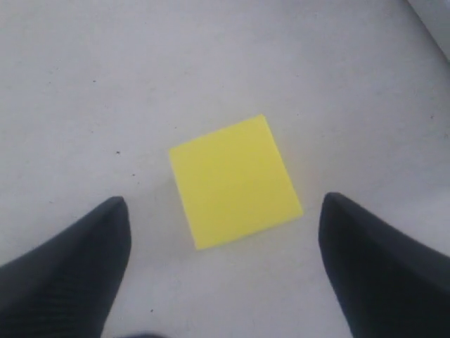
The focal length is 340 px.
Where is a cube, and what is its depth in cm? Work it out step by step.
Pixel: (233, 180)
Edges: (214, 132), (251, 234)
Span in pixels = √((251 - 214)² + (234 - 132)²) = 109 px
True span ≈ 6.2 cm
Distance from the camera = focal length · true span / span in pixels = 340 · 6.2 / 109 = 19.3 cm
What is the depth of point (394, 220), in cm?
22.6
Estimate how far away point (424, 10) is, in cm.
23.8
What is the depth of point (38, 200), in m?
0.28
